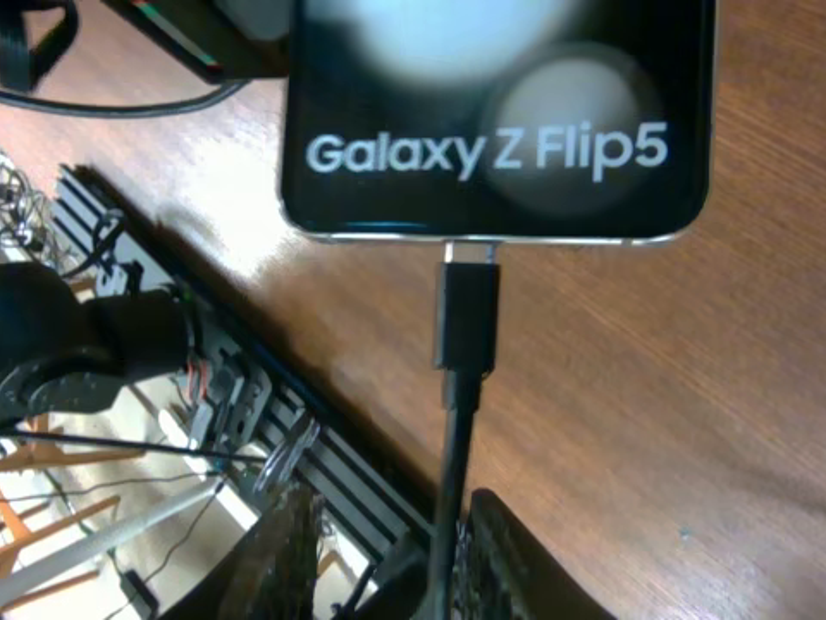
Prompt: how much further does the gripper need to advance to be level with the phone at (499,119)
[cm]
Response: ~2 centimeters.

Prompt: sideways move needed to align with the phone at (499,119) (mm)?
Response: Right: 17 millimeters.

